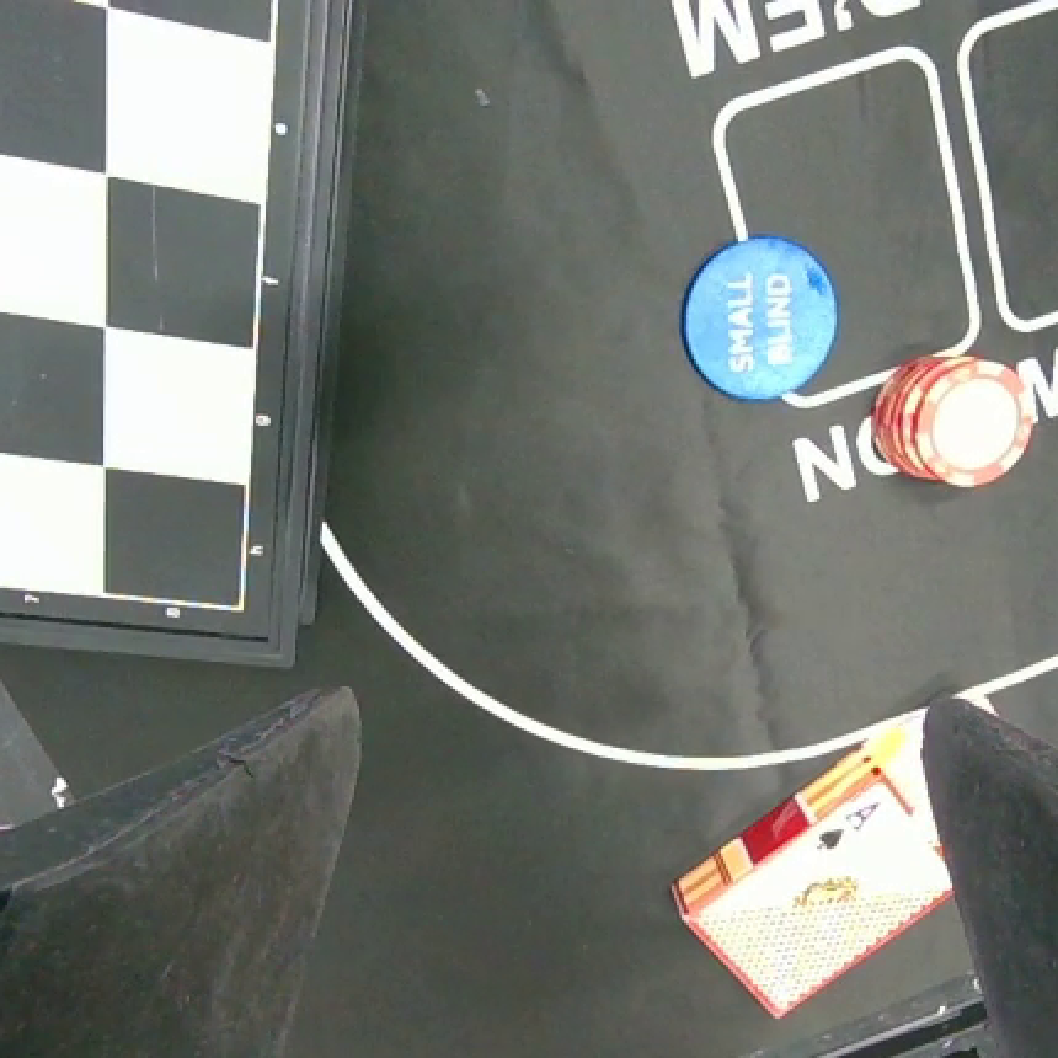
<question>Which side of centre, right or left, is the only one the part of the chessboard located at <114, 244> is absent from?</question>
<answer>Right.</answer>
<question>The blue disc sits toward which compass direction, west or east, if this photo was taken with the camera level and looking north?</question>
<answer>East.</answer>
